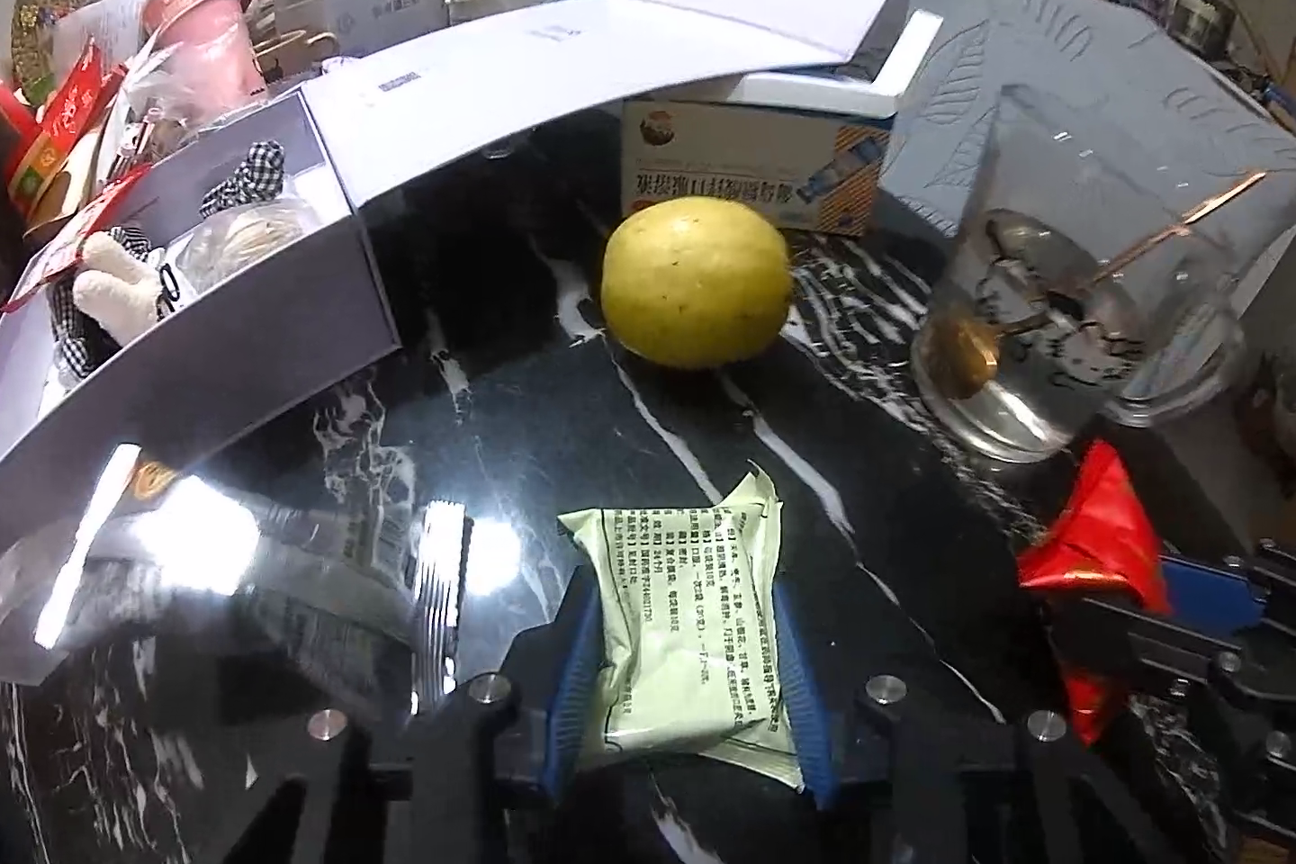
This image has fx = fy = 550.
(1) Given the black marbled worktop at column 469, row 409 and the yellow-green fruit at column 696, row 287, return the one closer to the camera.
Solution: the yellow-green fruit
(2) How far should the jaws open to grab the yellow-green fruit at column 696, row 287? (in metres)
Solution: 0.057 m
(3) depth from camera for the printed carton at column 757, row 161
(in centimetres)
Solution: 21.5 cm
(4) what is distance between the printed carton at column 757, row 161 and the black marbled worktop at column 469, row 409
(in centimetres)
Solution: 15.6 cm
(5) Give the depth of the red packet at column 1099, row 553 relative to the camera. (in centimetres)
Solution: 10.3 cm
